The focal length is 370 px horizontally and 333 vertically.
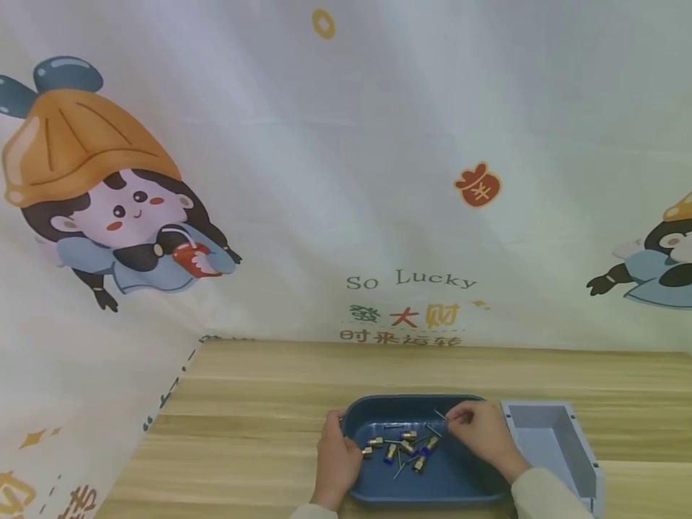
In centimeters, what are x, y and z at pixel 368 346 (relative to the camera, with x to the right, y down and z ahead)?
(4.9, 20.1, 77.9)

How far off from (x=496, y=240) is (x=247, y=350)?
0.553 metres

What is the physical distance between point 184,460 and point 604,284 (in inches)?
28.39

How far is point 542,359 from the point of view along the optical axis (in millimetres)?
707

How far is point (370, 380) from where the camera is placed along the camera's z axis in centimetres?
68.0

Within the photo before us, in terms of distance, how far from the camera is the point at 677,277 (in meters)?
0.506

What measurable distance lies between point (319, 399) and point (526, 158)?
533mm

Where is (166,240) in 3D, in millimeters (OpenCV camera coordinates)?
(-266, -32, 590)

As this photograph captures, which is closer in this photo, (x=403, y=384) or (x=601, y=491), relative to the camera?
(x=601, y=491)

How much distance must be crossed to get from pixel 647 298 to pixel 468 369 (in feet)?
1.093

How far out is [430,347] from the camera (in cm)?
76.0

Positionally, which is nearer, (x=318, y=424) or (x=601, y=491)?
(x=601, y=491)

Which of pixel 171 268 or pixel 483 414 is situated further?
pixel 171 268

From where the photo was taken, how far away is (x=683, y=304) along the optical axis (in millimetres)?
550

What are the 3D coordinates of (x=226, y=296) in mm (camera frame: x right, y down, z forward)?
(-209, 72, 687)

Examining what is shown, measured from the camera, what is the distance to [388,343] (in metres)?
0.764

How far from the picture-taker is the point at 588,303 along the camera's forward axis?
596 millimetres

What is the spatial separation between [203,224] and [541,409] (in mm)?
625

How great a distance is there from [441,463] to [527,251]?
37.7 centimetres

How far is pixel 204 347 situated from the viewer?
0.805 m

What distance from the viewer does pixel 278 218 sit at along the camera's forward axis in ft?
1.763
